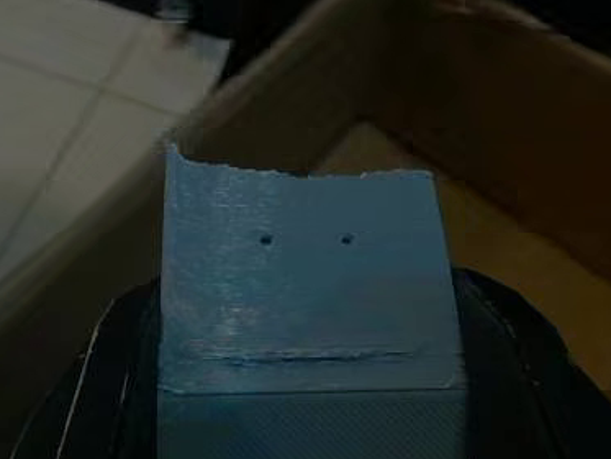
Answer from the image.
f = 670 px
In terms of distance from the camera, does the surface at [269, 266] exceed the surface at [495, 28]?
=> nope
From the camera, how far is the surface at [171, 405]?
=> about 3.2 inches
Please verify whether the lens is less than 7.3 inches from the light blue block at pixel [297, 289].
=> yep
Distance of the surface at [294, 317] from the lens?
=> about 3.6 inches
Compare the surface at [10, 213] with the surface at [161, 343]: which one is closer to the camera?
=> the surface at [161, 343]
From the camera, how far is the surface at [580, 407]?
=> about 3.0 inches
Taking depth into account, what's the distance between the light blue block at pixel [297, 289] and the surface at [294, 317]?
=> about 0.2 inches
